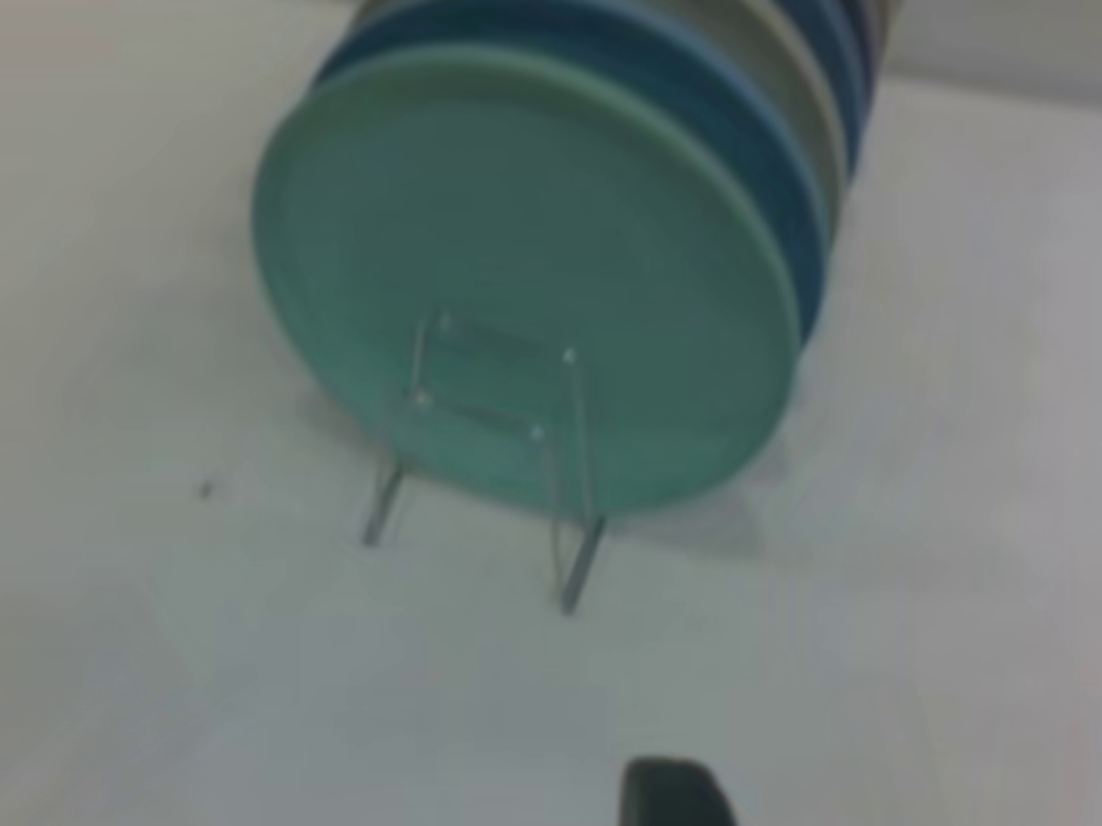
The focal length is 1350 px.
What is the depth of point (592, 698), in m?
0.497
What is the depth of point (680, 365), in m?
0.473
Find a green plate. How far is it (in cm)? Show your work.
Pixel: (498, 187)
Edges: (298, 108), (756, 452)
Apparent size = √((756 − 298)² + (452 − 108)²) = 573 px
True size ≈ 19.4 cm
Depth = focal length × true size / apparent size = 1350 × 19.4 / 573 = 45.7 cm
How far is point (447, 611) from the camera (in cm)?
52.1
